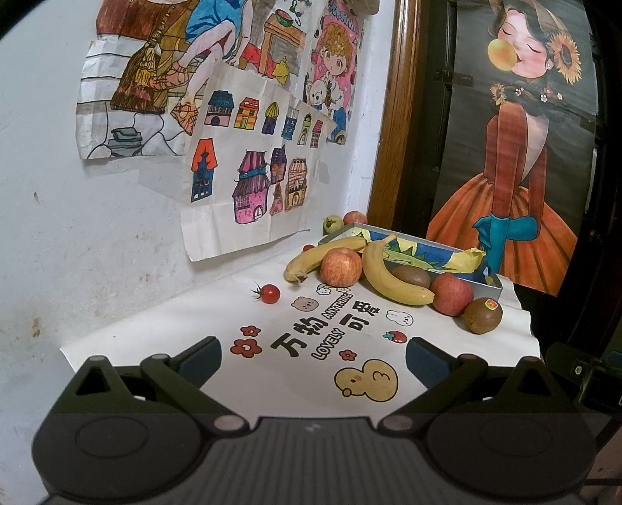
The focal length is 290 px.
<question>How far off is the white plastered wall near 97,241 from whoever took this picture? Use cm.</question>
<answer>22.8 cm.</answer>
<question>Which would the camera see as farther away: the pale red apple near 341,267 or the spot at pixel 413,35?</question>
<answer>The spot at pixel 413,35.</answer>
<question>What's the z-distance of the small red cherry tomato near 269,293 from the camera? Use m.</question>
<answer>0.370 m.</answer>
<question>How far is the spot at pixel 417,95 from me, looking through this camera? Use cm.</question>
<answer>72.1 cm.</answer>
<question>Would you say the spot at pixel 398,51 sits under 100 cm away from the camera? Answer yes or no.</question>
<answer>Yes.</answer>
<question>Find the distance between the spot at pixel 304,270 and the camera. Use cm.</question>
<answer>44.4 cm.</answer>
